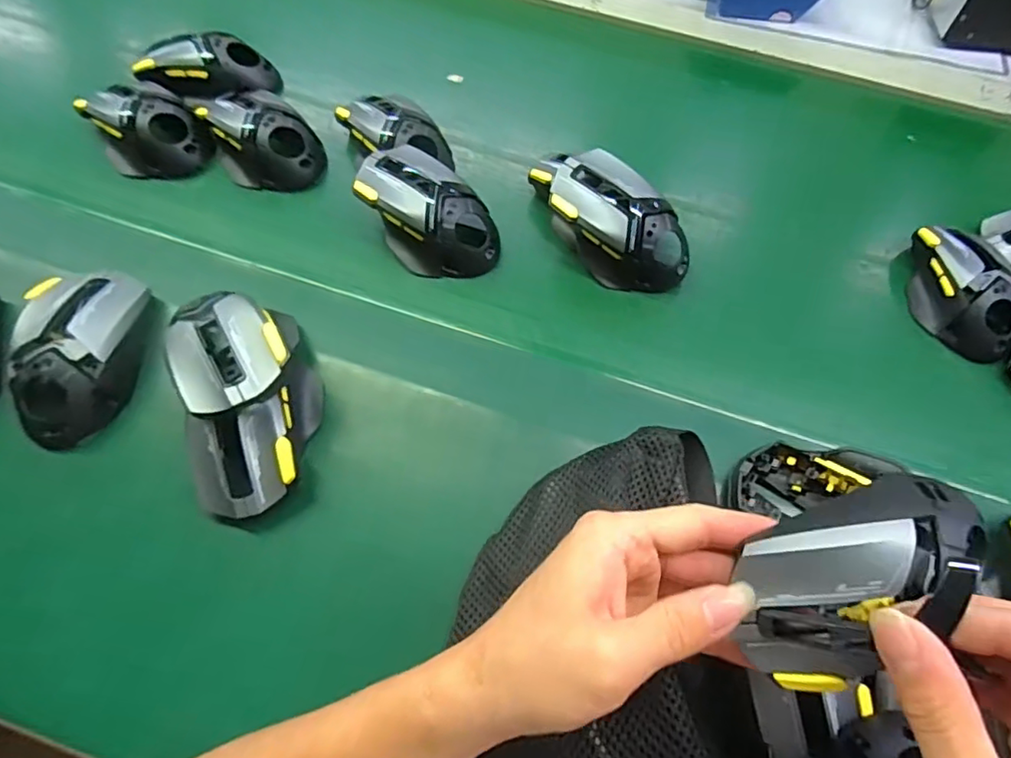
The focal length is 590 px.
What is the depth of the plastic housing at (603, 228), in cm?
44.8
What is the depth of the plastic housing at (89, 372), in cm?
38.3
